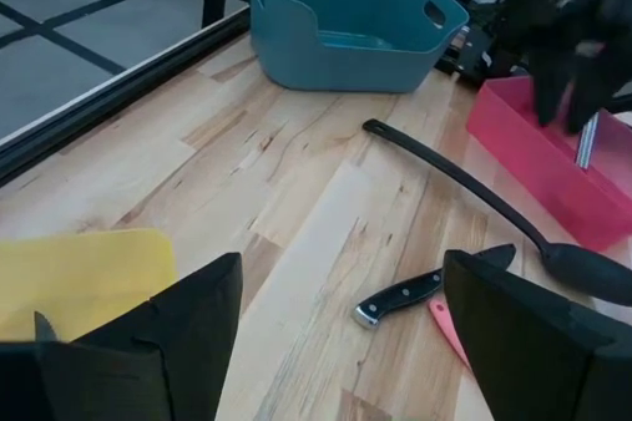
If I tell a helper to swap the knife at pixel 413,290 with the long black plastic ladle at pixel 596,275, in which direction would they carry the long black plastic ladle at pixel 596,275 across the image, left or right?
Answer:
left
Should a rope on the knife at pixel 413,290 be pulled leftwards to centre it in the frame?
Answer:
yes
